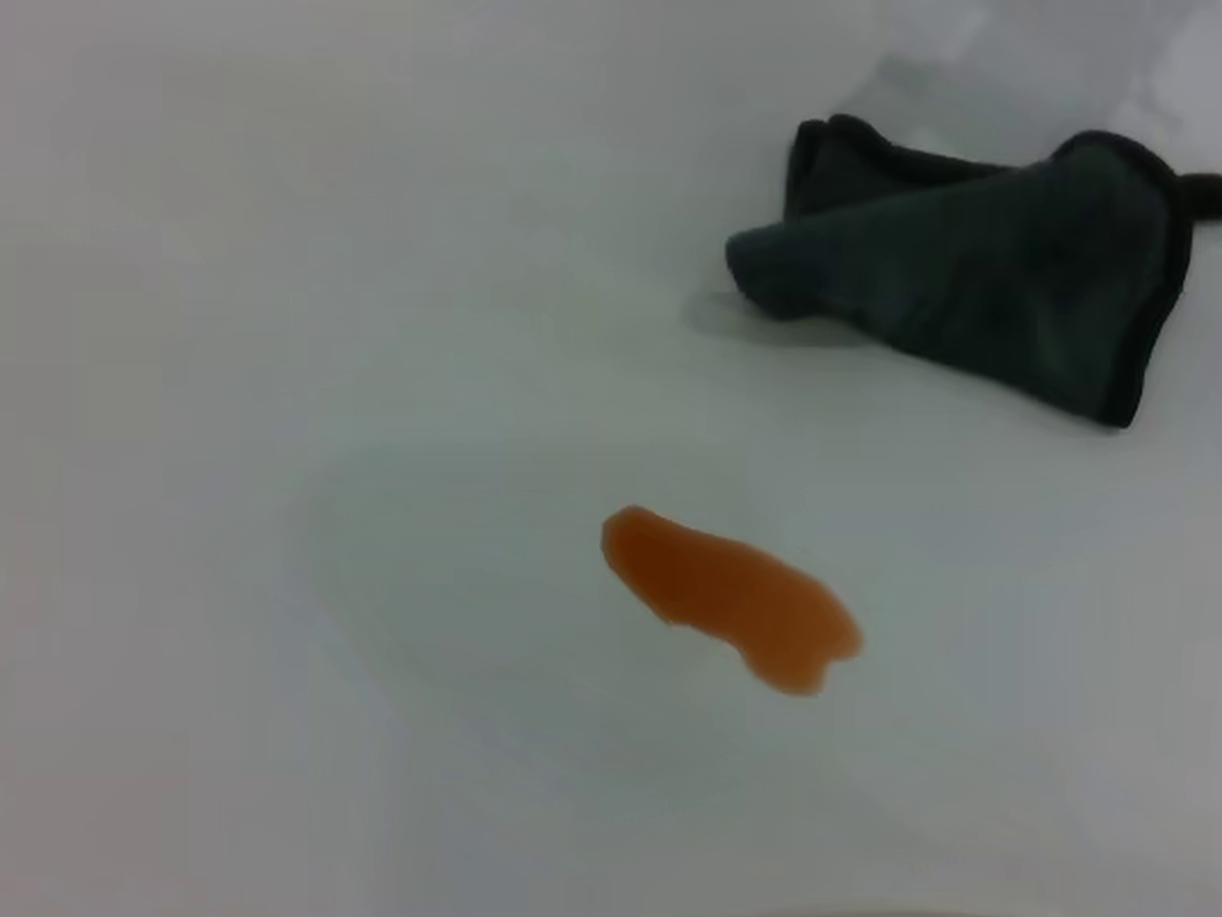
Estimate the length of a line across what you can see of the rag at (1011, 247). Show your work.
Actual size ≈ 11.1 cm
Edges: (787, 174), (1175, 301)
Apparent size = √((1175 - 787)² + (301 - 174)²) = 408 px
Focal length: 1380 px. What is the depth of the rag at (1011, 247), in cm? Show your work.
Depth = focal length · actual size / apparent size = 1380 · 11.1 / 408 = 37.5 cm
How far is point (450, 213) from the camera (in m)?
0.373
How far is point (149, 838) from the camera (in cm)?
25.8
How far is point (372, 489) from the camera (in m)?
0.314
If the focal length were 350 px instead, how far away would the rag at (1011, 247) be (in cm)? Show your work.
Depth = focal length · actual size / apparent size = 350 · 11.1 / 408 = 9.5 cm
